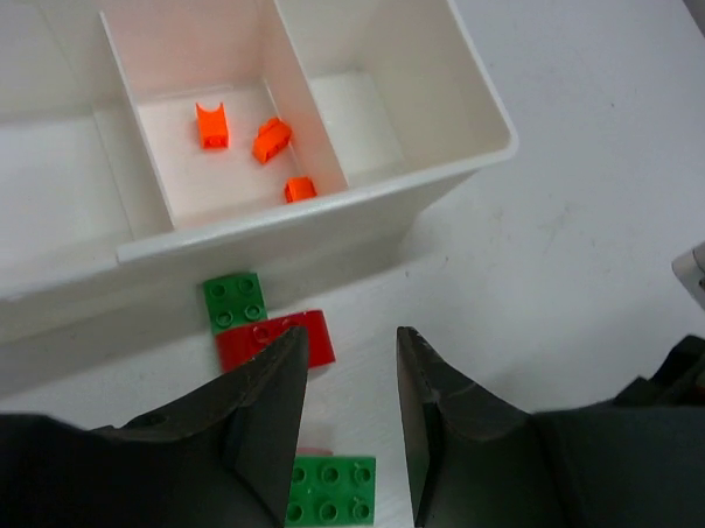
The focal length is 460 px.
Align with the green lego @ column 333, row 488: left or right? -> left
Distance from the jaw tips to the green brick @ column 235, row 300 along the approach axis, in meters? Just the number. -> 0.076
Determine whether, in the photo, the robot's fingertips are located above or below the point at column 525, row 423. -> above
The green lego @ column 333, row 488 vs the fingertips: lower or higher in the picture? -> lower
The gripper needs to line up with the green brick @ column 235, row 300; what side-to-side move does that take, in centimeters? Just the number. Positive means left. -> 7.4
